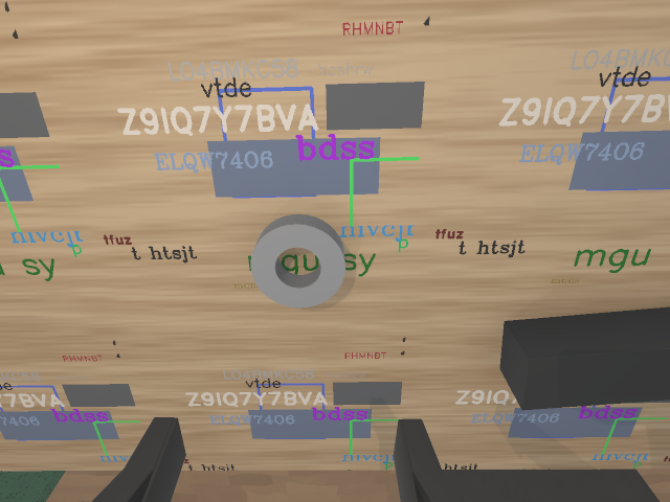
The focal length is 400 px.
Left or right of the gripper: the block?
Right

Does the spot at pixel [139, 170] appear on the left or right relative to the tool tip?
Left

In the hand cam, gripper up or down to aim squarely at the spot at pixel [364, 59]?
Up

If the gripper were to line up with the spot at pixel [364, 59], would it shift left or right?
Right

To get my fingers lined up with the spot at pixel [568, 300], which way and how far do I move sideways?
Right 0.199 m

